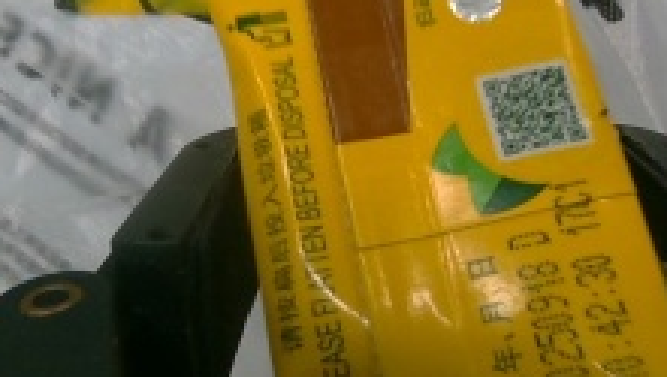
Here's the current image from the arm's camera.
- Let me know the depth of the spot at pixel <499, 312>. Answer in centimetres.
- Looks like 7.2 centimetres.
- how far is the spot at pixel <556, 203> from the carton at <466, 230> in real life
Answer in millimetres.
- Around 20 millimetres.
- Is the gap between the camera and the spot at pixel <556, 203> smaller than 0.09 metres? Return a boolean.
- true
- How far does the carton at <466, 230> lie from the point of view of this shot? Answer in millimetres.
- Roughly 91 millimetres from the viewpoint.
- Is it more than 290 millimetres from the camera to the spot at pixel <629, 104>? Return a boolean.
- false
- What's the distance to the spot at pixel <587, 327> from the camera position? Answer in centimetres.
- Somewhere near 7.0 centimetres.
